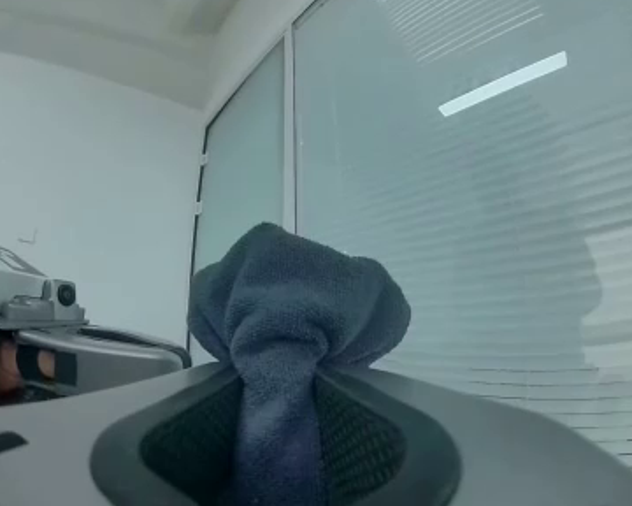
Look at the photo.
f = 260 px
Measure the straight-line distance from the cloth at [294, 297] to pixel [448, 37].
approx. 0.689 m

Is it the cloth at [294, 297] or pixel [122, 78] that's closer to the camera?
the cloth at [294, 297]

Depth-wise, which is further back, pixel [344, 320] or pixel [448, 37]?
pixel [448, 37]

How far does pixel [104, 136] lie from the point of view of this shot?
approx. 1.143 m

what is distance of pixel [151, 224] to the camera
approx. 1.317 m

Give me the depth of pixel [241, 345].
approx. 0.093 m

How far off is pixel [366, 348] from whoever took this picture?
approx. 0.112 m

